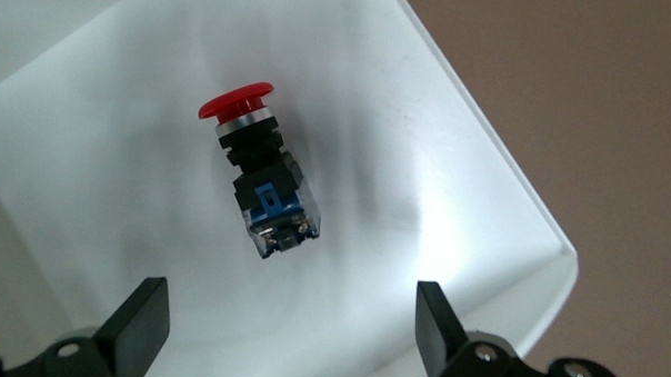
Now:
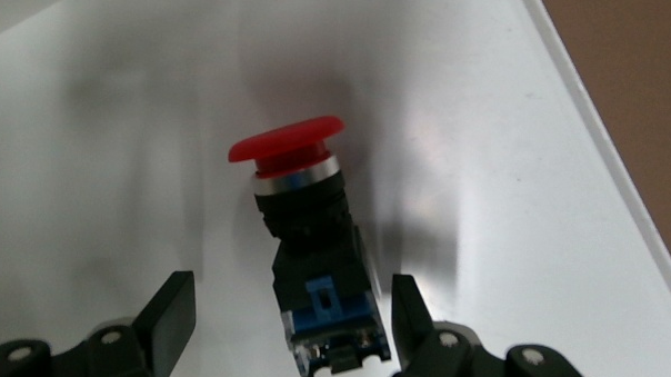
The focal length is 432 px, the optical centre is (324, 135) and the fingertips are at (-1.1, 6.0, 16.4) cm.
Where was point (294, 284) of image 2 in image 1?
[248, 192]
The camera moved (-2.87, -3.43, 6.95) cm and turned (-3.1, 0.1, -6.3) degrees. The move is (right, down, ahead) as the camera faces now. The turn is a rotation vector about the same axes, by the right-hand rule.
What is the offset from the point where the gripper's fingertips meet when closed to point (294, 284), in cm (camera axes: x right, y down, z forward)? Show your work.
Same point in image 1: (248, 192)
Lens distortion: small
Corrected for the turn = (248, 192) rotated by (3.1, -0.1, 6.3) degrees = (243, 160)
Parallax in y = 160 - 284 = -124 px
Pixels from centre = 160 - 135 = 25 px
Depth = (focal length * move down - pixels from centre * move ahead) / parallax = (432 * (-3.43) - 25 * 6.95) / (-124) = (-1481.76 - 173.75) / (-124) = -1655.51 / (-124) = 13.4 cm
Right of the camera = (x - centre x) * depth / focal length = (294 - 324) * 13.4 / 432 = -0.9 cm
Down from the camera = (y - centre y) * depth / focal length = (284 - 135) * 13.4 / 432 = 4.6 cm
From the fingertips = (right, down, depth) - fingertips = (-0.9, 4.6, 13.4) - (-1.1, 6.0, 16.4) = (0.2, -1.4, -3.0) cm
Between the fingers? maybe
